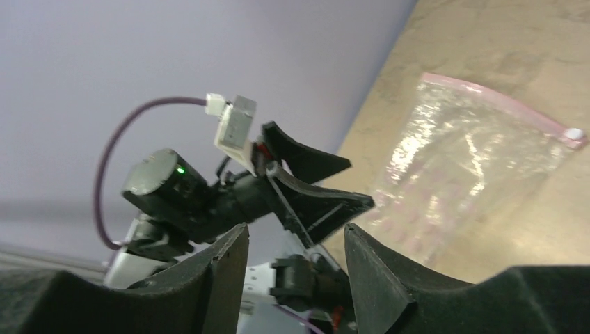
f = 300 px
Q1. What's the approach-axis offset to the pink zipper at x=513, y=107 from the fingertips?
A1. Approx. 27.9 cm

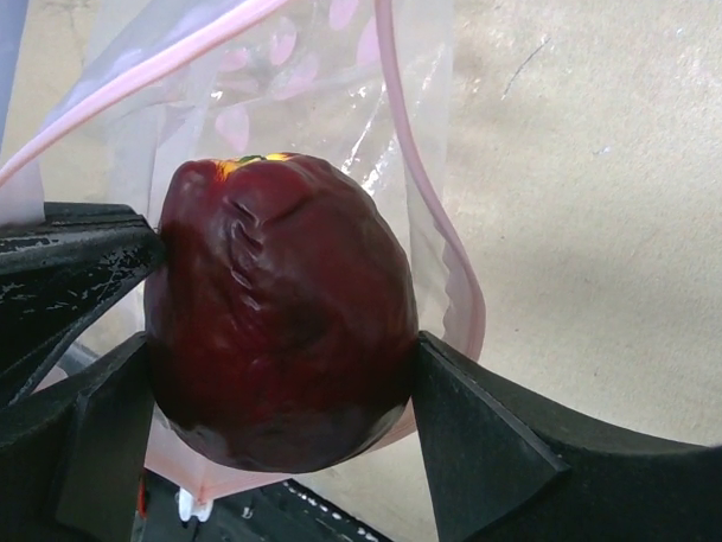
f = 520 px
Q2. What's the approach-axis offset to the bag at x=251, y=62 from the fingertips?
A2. Approx. 25.9 cm

